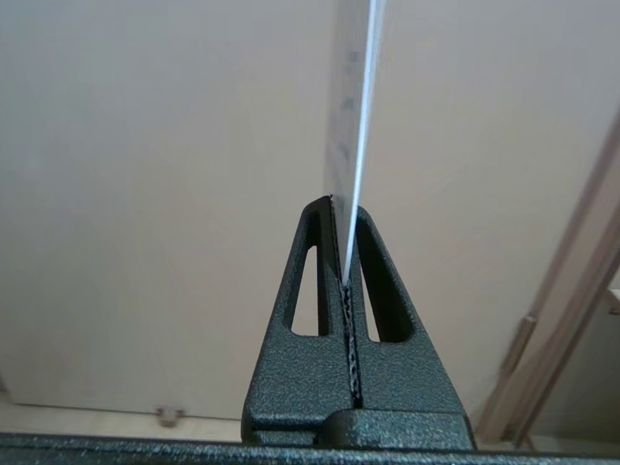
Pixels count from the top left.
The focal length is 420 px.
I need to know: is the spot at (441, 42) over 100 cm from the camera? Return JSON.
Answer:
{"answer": false}
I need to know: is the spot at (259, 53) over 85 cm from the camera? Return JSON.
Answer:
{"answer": false}
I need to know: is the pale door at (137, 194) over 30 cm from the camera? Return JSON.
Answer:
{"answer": true}
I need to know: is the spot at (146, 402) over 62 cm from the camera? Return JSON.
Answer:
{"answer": true}
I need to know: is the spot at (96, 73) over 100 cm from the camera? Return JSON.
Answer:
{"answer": false}
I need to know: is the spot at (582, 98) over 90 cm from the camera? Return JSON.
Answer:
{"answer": false}
